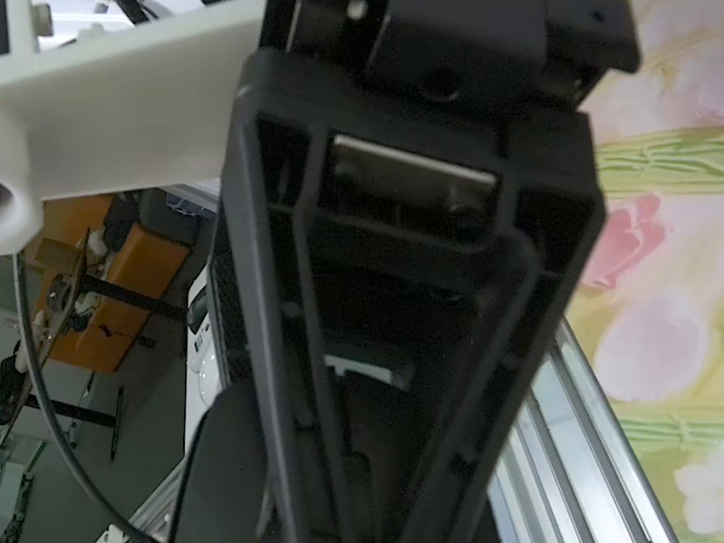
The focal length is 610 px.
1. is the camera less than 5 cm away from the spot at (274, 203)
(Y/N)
N.
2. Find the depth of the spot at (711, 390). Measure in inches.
14.0 in.
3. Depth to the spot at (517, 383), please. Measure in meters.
0.104 m.
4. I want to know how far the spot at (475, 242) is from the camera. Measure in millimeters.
110 mm.
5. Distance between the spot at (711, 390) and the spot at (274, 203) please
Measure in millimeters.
330 mm.
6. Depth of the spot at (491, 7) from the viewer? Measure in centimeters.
10.5 cm.
